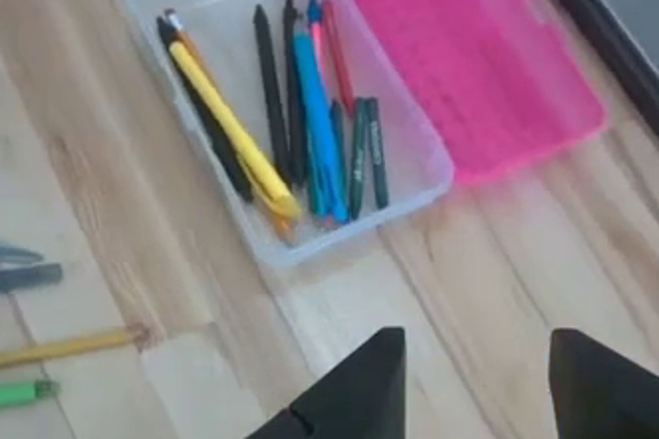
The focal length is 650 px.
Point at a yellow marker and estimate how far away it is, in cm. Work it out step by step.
Location: (272, 191)
Opposite edges: (173, 42), (291, 219)
Apparent span = √((291 − 173)² + (219 − 42)²) = 213 px
Physical span ≈ 13.8 cm
Depth = focal length × physical span / apparent span = 650 × 13.8 / 213 = 42.1 cm
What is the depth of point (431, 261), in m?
0.420
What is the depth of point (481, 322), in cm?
41.2
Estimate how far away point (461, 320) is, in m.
0.409
